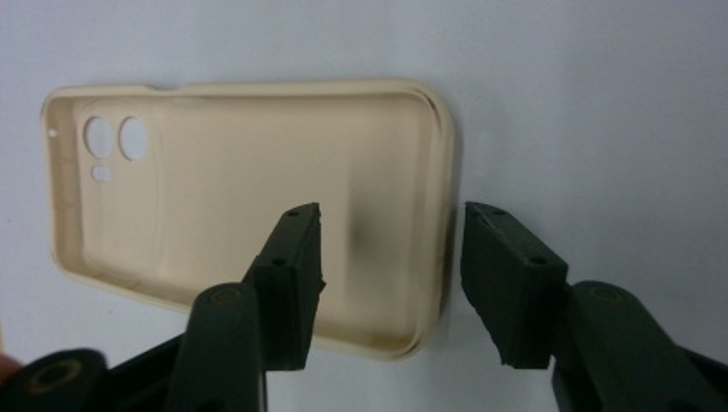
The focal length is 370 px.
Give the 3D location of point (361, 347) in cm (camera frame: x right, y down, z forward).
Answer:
(-0.1, 4.4, 11.5)

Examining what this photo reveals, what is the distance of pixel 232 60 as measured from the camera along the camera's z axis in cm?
12.9

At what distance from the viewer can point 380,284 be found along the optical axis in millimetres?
117

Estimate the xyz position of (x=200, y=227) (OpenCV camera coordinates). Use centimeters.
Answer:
(-6.3, 0.8, 14.2)

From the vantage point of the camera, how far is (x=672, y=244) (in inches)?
3.52

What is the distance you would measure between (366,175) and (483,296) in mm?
50

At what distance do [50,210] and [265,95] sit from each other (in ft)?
0.387

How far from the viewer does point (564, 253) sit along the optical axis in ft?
0.322

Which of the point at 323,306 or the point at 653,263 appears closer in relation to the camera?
the point at 653,263

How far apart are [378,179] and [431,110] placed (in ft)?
0.083

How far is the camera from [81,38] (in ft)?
0.513

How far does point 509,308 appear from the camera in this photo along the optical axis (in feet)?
0.235

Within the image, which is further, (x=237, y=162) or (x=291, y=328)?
(x=237, y=162)

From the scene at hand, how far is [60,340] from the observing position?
189mm

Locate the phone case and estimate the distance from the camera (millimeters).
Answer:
(258,198), 130 millimeters

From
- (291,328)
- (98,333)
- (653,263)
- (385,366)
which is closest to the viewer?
(291,328)

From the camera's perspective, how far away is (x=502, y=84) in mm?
99

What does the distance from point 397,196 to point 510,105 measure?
0.130 ft
